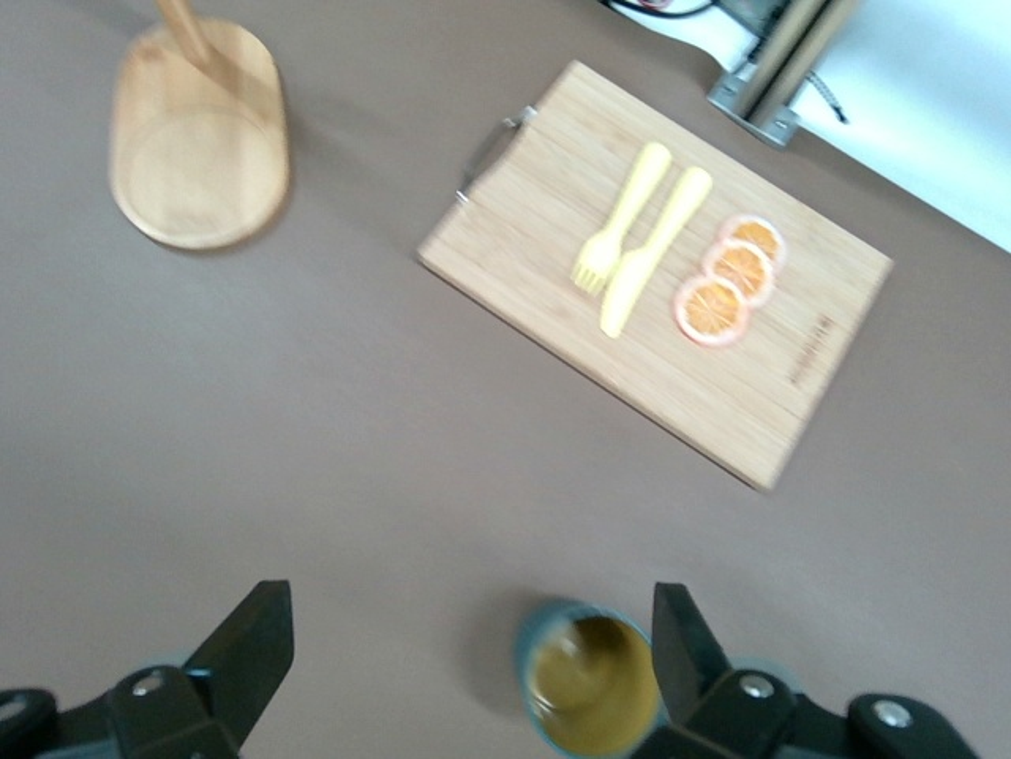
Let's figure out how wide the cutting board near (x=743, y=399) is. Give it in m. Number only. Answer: 0.326
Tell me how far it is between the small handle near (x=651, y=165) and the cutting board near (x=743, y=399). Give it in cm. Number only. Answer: 21.1
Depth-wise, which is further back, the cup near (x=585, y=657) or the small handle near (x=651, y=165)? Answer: small handle
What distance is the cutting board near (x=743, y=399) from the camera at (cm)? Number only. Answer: 48.2
